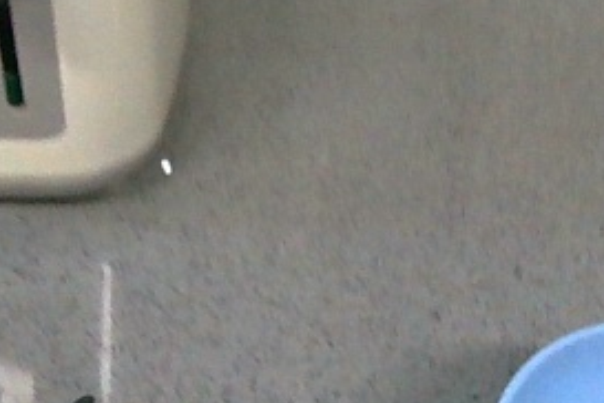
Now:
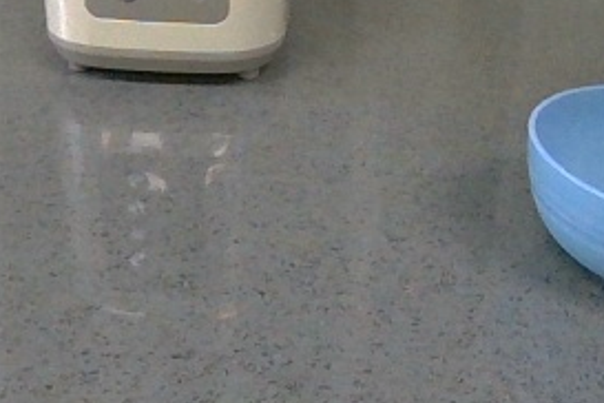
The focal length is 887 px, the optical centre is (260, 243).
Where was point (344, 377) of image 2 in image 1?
out of view
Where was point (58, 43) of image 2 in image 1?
out of view
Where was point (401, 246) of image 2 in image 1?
out of view
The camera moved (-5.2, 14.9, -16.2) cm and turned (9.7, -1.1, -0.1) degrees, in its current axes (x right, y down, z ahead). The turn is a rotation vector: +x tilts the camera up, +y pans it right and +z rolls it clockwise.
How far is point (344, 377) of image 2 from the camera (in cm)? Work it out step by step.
Same point in image 1: out of view, so can't triangulate
Depth ≈ 32.9 cm
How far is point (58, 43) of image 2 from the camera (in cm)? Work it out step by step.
Same point in image 1: out of view, so can't triangulate
Depth ≈ 54.1 cm
